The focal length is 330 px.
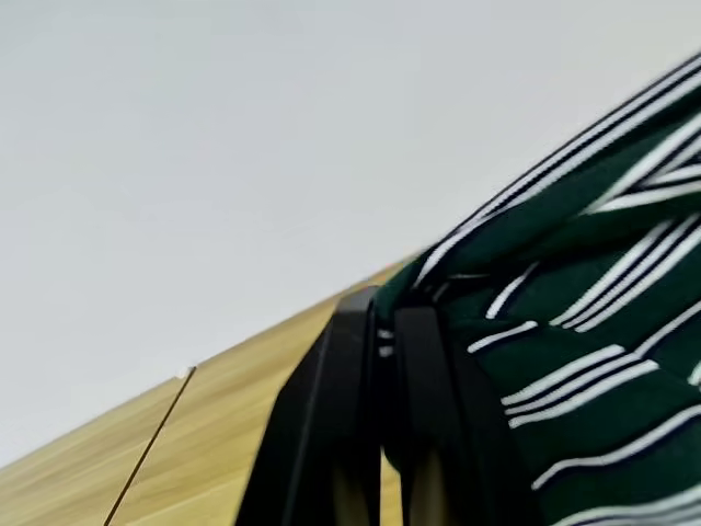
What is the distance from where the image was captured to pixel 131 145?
46.7 centimetres

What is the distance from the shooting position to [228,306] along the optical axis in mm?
598

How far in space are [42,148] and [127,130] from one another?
5.17 inches

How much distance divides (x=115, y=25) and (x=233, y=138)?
18.3 centimetres

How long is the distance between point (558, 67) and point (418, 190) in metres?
0.228

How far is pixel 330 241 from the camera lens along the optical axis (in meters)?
0.545

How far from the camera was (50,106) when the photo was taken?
44.1 centimetres

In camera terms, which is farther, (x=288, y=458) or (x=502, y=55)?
(x=502, y=55)

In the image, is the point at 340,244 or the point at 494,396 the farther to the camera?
the point at 340,244

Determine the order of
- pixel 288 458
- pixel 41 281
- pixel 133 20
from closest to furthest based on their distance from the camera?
pixel 288 458
pixel 133 20
pixel 41 281

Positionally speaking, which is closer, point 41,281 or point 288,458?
point 288,458

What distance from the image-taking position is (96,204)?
50.3 cm

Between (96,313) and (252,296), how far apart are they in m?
0.282

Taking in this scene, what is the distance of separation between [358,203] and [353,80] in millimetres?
162

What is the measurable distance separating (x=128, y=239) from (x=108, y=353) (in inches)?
10.15

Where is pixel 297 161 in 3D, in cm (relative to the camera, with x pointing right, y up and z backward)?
(-8.9, 17.2, -47.9)

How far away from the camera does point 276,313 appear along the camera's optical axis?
0.612 meters

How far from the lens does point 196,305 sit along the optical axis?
59.4cm

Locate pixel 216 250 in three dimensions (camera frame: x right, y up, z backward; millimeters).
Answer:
(-234, 50, -545)

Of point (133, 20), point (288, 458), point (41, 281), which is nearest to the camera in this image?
point (288, 458)

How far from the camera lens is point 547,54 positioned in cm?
41.8

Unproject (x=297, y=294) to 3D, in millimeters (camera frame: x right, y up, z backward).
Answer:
(-110, -24, -593)

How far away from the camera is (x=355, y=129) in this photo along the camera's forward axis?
460mm
